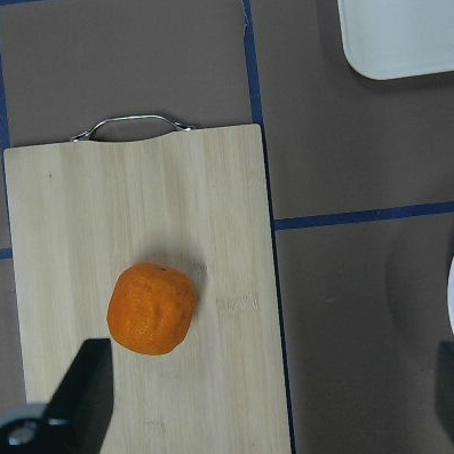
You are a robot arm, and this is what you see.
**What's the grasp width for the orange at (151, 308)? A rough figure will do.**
7 cm

